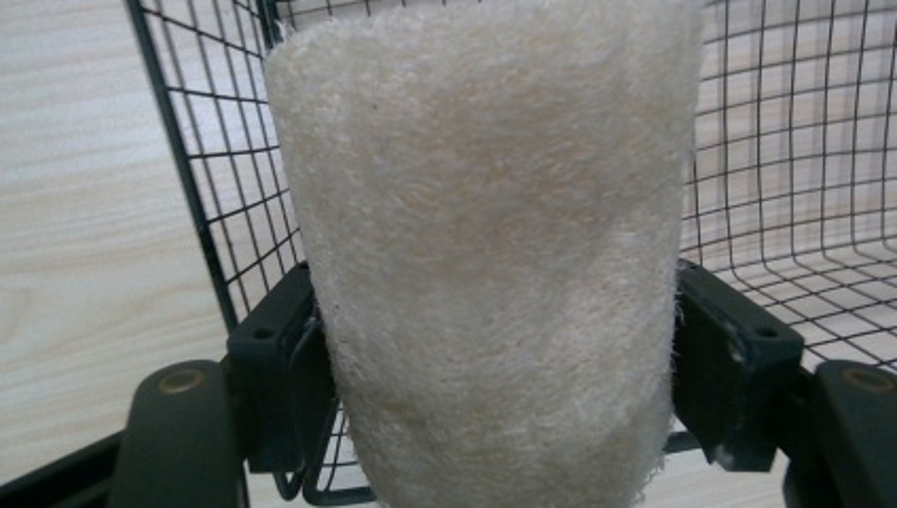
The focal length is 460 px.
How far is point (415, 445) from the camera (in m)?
0.068
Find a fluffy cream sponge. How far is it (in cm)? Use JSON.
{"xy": [483, 121], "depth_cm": 5.0}
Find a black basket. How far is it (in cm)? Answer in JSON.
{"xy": [790, 219], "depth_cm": 19.1}
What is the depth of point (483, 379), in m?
0.062
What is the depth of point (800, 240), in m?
0.194
